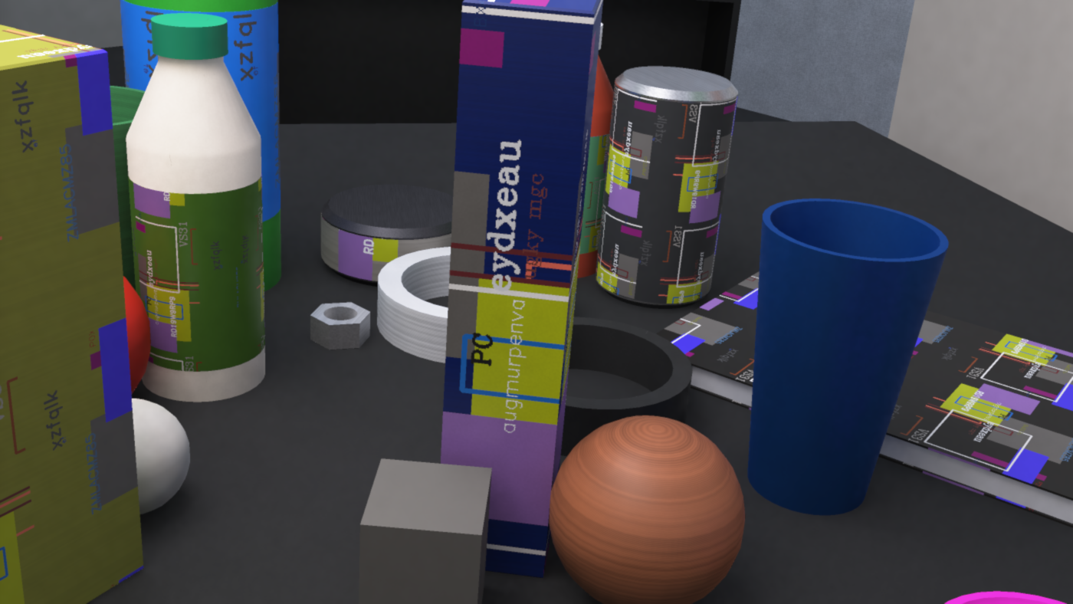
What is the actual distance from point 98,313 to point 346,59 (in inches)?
66.01

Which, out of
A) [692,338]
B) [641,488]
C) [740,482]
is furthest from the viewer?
[692,338]

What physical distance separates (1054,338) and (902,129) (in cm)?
48.2

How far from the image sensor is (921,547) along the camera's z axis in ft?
1.508

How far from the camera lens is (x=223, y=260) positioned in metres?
0.502

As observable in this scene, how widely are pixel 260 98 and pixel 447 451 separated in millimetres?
267

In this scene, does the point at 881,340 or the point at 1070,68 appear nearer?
the point at 881,340

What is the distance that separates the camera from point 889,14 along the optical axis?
3348mm

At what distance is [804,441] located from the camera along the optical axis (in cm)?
46.1

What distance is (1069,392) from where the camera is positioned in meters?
0.568

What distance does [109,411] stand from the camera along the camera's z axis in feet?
1.241

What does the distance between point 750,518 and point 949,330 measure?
0.217 m

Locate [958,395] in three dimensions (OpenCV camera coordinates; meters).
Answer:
(0.197, 0.044, 0.555)

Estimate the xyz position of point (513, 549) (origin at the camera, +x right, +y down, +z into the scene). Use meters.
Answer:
(-0.008, 0.088, 0.420)

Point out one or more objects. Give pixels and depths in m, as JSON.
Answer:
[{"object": "can", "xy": [664, 185], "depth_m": 0.624}, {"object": "block", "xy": [424, 534], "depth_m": 0.363}]

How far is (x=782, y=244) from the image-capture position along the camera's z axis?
43.8 centimetres

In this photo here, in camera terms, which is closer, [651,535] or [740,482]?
[651,535]

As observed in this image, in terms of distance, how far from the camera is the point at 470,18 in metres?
0.349
